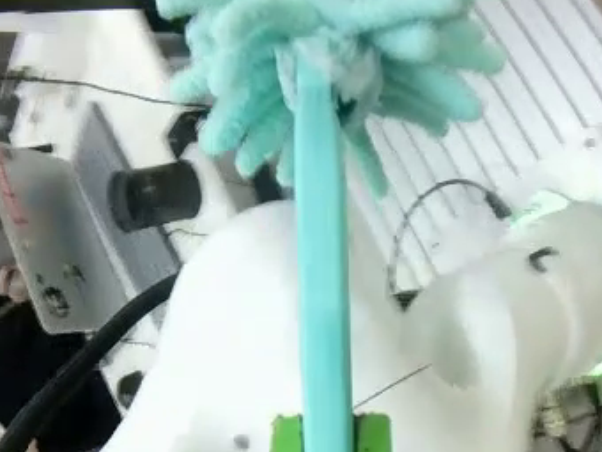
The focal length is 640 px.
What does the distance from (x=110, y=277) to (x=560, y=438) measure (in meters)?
0.763

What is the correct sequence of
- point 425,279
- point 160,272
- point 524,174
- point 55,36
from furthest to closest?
1. point 55,36
2. point 160,272
3. point 425,279
4. point 524,174

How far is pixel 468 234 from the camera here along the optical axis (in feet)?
2.116

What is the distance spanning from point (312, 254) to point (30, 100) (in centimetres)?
123.8

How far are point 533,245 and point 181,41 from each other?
0.665m

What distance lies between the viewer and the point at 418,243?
722mm

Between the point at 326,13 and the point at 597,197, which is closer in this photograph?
the point at 326,13

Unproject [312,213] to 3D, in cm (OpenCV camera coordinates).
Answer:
(0.2, -0.2, 12.5)

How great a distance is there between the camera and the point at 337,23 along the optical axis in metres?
0.126

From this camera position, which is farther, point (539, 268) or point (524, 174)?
point (524, 174)

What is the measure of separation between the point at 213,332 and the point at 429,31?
222 mm

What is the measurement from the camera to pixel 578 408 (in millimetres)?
557

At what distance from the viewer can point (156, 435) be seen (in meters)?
0.305

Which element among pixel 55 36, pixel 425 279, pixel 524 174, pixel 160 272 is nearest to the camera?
pixel 524 174

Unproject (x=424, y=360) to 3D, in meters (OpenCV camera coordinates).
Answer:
(0.068, 0.073, 0.341)

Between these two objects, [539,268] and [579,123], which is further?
[579,123]

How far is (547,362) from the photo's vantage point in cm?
37.9

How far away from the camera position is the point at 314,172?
125 mm

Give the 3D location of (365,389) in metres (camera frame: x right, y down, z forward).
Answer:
(0.031, 0.078, 0.301)

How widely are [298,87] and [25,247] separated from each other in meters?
0.872

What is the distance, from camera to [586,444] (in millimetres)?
561

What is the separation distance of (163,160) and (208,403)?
62.1 centimetres

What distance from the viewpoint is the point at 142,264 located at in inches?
38.19
